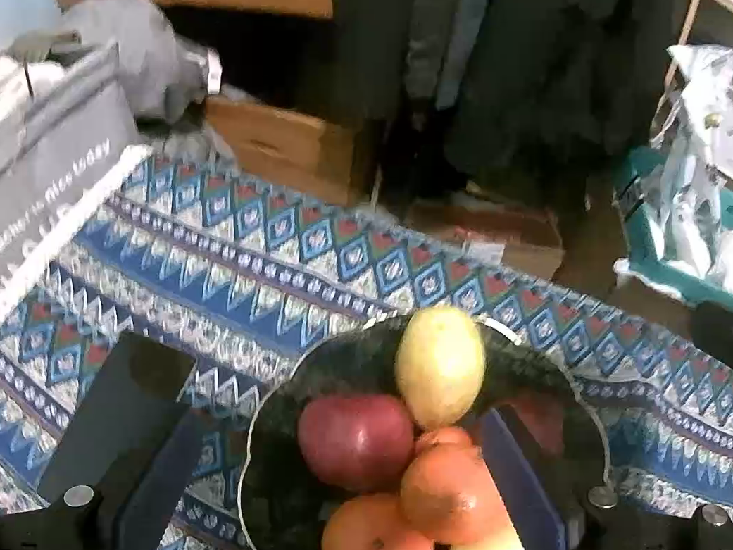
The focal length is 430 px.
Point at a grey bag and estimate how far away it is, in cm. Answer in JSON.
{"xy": [26, 184], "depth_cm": 33.5}
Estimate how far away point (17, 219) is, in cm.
33.8
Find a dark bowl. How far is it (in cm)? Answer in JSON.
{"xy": [253, 451], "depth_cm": 25.2}
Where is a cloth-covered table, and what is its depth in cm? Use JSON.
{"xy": [230, 268], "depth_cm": 37.2}
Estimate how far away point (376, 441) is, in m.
0.237
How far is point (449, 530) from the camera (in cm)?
19.4
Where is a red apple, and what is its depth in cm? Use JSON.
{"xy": [357, 441], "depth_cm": 23.6}
